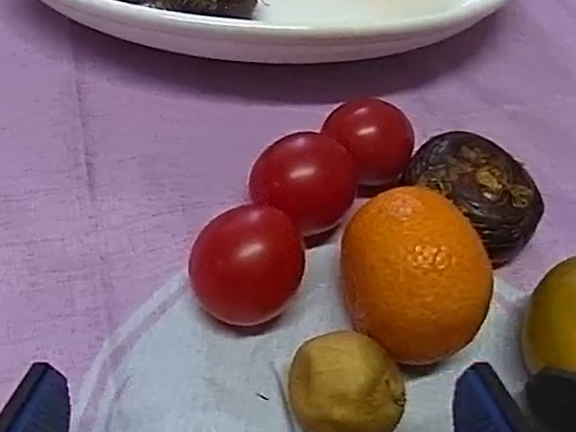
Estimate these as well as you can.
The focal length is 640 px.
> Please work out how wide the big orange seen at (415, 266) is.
3.6cm
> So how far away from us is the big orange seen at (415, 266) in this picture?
14.0cm
